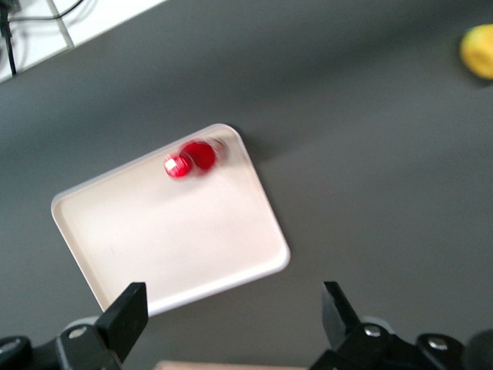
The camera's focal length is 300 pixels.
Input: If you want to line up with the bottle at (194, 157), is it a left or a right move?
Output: Left
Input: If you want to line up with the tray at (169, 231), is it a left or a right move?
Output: Left
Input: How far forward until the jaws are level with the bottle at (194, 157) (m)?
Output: Around 0.262 m
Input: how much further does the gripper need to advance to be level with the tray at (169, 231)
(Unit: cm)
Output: Around 33.6 cm
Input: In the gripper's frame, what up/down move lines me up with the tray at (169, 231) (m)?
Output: Down 0.068 m
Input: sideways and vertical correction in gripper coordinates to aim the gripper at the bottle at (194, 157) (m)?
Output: Left 0.068 m, then up 0.058 m
